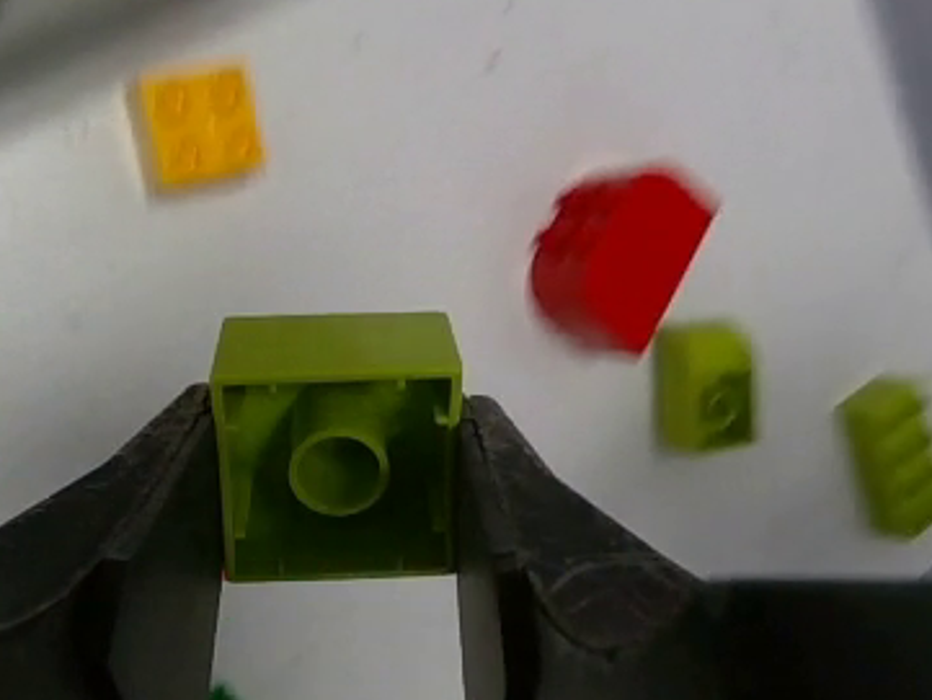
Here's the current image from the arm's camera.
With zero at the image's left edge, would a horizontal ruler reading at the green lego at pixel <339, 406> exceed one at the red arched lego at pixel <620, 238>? no
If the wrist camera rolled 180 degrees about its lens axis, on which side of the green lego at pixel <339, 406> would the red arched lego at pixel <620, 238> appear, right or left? left
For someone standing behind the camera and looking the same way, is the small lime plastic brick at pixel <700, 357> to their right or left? right
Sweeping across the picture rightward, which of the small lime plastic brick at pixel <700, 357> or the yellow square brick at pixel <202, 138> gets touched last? the small lime plastic brick
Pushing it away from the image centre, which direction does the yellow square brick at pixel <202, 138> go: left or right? left
